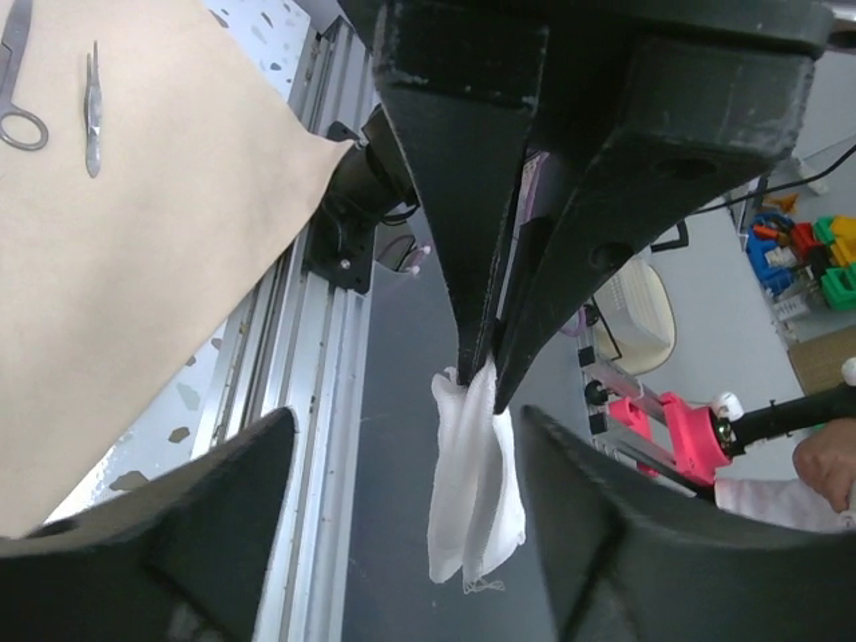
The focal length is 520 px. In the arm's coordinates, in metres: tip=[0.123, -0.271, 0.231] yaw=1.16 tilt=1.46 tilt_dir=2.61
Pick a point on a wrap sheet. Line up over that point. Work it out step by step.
Wrap sheet: pixel (126, 264)
Going straight down, the gripper lands at: (123, 525)
Offset right in the picture ≈ -0.045 m
Offset up in the picture ≈ 0.155 m
Picture right, in the arm's axes = (cos(yaw), sin(yaw)) = (cos(1.16), sin(1.16)) = (0.399, 0.917)
Picture up, in the arm's axes = (-sin(yaw), cos(yaw)) = (-0.917, 0.399)
Move = offset right * picture right + offset up * picture up = -0.045 * (0.399, 0.917) + 0.155 * (-0.917, 0.399) = (-0.160, 0.021) m
New position = tip + move = (0.123, -0.271) + (-0.160, 0.021) = (-0.037, -0.250) m
Distance to move = sqrt((-0.160)^2 + 0.021^2) = 0.161 m
Lined up before the move (within 0.02 m)? 0.161 >= 0.02, so no
